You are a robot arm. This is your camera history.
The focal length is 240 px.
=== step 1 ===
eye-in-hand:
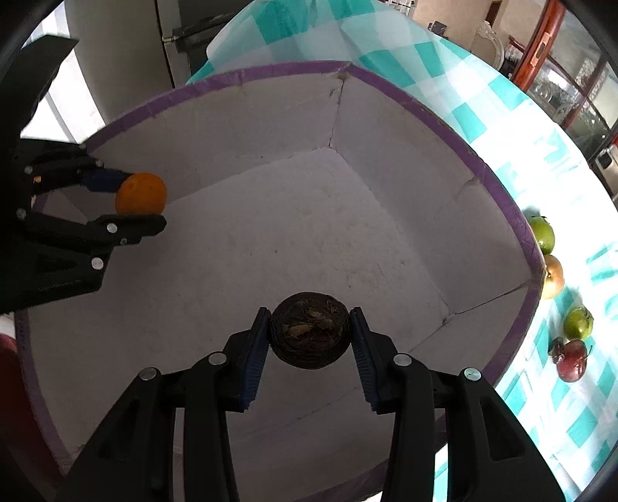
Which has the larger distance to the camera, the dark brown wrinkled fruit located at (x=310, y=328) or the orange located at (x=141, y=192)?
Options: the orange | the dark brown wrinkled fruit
the orange
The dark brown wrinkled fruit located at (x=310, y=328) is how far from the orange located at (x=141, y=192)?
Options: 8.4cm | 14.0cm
14.0cm
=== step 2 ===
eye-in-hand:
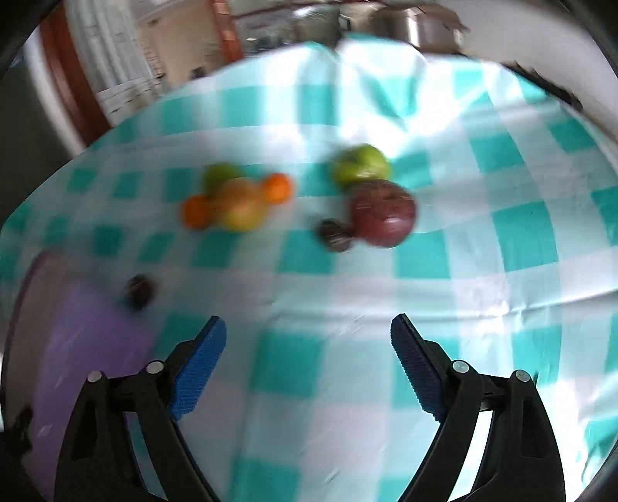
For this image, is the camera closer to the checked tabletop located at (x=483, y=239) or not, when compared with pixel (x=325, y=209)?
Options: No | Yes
Yes
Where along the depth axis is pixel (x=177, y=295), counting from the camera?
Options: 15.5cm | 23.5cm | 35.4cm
23.5cm
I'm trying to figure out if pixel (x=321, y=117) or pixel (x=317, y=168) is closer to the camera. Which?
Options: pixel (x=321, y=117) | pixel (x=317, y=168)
pixel (x=321, y=117)
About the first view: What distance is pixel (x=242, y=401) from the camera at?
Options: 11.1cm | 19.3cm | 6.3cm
6.3cm
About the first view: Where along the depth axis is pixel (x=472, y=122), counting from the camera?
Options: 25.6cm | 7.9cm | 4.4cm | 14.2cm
25.6cm
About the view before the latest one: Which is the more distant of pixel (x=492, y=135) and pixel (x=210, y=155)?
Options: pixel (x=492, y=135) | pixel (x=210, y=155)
pixel (x=492, y=135)
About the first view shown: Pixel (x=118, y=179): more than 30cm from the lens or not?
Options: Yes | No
No
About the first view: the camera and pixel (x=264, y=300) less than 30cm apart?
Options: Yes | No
Yes
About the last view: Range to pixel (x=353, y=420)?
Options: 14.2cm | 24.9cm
14.2cm
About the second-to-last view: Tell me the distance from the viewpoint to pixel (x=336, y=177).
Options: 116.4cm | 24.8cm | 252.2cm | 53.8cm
24.8cm
